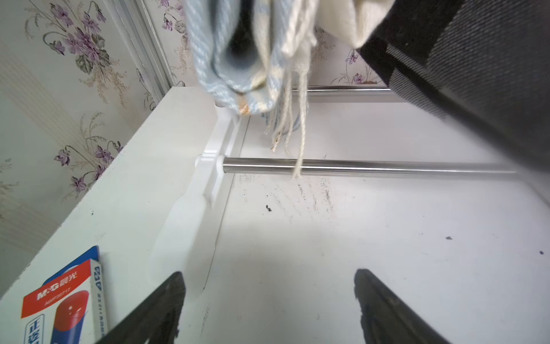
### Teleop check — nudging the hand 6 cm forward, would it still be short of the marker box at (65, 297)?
no

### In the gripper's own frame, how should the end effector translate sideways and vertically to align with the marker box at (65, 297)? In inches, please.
Move 6.5 in left and 2.6 in down.

